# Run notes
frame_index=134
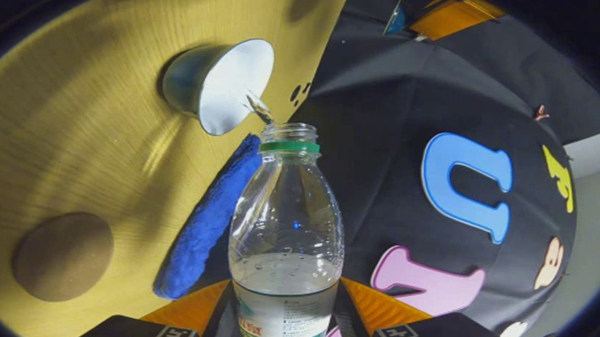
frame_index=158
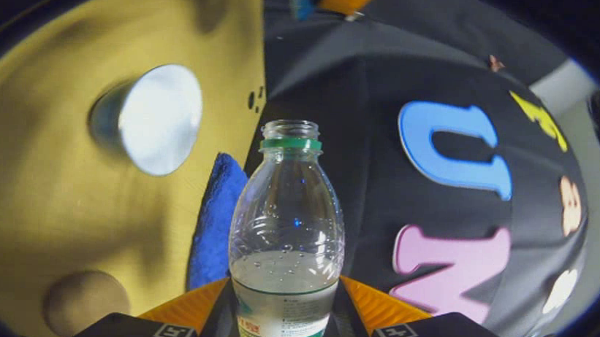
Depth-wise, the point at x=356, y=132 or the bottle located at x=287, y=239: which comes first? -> The bottle located at x=287, y=239.
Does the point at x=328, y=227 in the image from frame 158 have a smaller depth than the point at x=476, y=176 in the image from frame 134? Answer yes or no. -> Yes.
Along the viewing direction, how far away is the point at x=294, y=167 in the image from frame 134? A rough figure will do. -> 12 centimeters.
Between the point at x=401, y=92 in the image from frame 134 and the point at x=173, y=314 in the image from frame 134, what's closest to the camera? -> The point at x=173, y=314 in the image from frame 134.
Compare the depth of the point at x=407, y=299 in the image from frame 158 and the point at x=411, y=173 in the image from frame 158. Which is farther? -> The point at x=411, y=173 in the image from frame 158.
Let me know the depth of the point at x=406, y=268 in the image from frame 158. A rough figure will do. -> 44 centimeters.
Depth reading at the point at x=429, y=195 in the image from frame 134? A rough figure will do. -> 57 centimeters.
